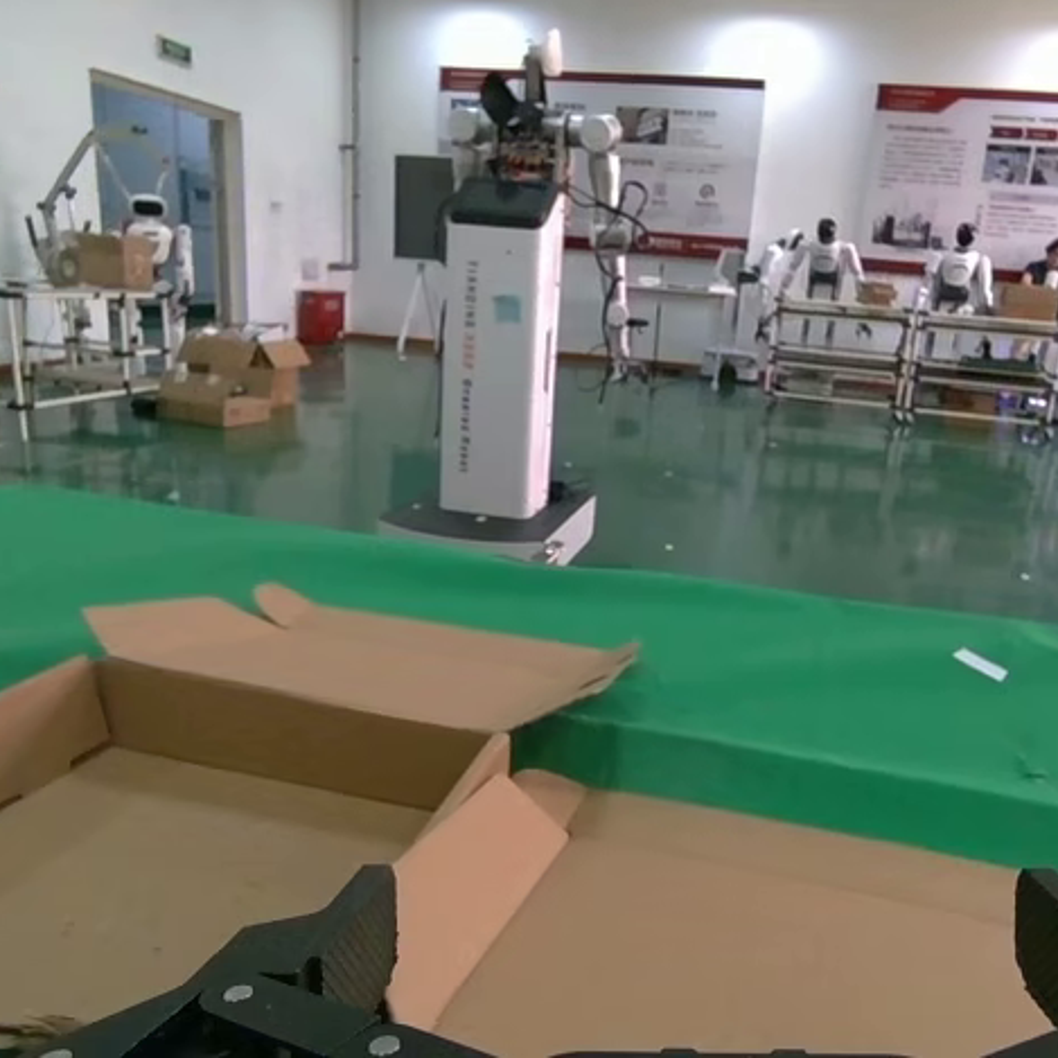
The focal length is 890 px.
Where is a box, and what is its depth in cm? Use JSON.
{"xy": [116, 262], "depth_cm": 464.5}
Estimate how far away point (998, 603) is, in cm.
301.0
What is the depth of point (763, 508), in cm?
389.4
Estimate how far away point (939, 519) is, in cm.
389.9
